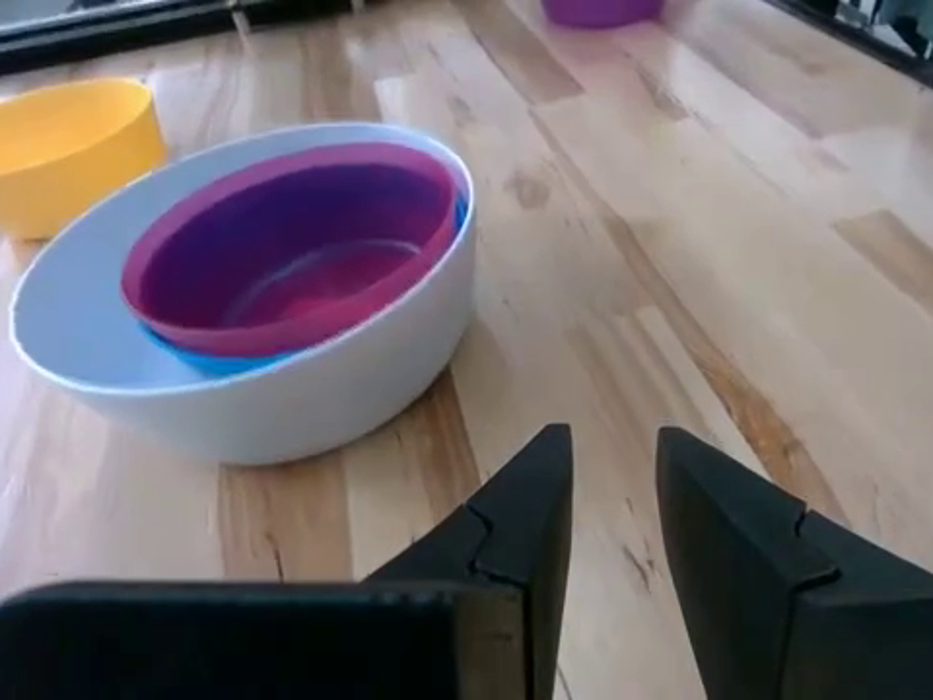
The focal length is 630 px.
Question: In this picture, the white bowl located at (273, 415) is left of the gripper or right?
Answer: Left

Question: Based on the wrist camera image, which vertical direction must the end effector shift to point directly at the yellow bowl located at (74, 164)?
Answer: Up

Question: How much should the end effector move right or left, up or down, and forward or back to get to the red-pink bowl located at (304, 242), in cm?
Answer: Left: 12.7 centimetres, up: 0.7 centimetres and forward: 18.6 centimetres

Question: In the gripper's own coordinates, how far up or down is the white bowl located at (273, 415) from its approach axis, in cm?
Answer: Down: 2.5 centimetres

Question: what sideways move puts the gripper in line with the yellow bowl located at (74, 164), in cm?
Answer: Left: 26.4 centimetres

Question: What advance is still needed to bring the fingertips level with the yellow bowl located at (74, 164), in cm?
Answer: 24.0 centimetres

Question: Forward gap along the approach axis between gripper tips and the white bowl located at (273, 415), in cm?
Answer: 7.2 centimetres

